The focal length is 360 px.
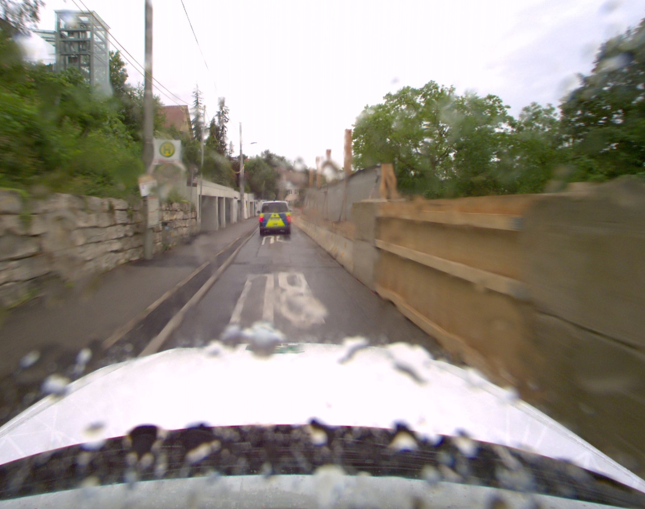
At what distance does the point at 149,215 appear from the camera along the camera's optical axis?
891 centimetres

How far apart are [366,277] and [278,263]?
9.71 feet

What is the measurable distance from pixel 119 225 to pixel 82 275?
227 cm

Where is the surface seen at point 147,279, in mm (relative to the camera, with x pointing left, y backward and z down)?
(3395, -6532, 496)

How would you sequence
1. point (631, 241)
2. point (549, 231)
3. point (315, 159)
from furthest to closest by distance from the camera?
point (315, 159) > point (549, 231) > point (631, 241)

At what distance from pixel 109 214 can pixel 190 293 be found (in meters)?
3.74

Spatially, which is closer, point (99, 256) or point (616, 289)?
point (616, 289)

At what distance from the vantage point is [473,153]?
2040 cm

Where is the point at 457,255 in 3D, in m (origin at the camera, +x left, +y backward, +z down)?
(-1.36, -4.00, -0.02)

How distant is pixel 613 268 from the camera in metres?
2.18

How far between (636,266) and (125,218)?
9463 mm

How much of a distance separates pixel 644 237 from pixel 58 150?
8222 millimetres

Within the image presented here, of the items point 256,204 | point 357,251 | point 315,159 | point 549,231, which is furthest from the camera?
point 256,204

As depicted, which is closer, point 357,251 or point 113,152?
point 357,251

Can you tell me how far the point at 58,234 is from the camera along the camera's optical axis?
567 cm

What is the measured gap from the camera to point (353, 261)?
8.12 metres

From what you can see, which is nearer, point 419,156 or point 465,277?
point 465,277

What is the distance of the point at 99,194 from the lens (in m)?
8.08

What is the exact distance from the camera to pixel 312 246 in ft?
43.4

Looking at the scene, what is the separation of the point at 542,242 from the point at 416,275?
2.45 metres

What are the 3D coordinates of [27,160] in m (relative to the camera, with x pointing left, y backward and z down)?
(5.37, -5.60, -1.65)

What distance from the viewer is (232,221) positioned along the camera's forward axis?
3110 cm

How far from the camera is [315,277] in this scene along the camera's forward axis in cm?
766
